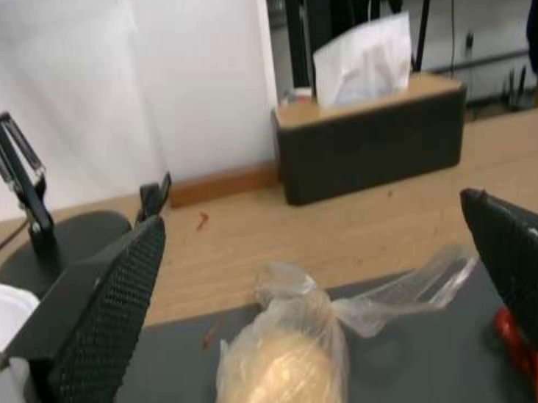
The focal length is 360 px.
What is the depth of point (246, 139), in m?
0.476
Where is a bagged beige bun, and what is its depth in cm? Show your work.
Position in the image: (281, 395)
Opposite edges: (221, 389), (340, 384)
Span in the image = √((340 - 221)² + (389 - 384)²) = 119 px
Real span ≈ 6.8 cm
Distance = focal length × real span / span in the image = 360 × 6.8 / 119 = 20.6 cm
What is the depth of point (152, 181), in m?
0.510
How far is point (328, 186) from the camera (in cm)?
41.8
